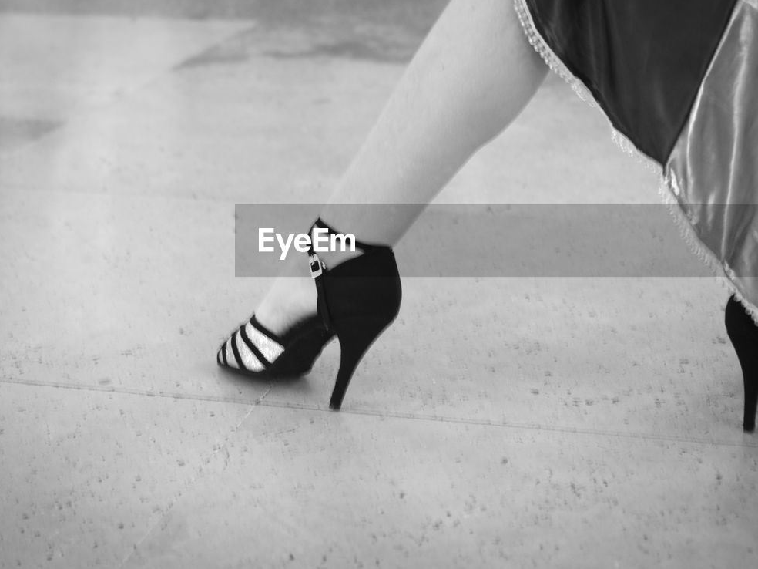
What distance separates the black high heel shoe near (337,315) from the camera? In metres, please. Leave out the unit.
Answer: 1.76
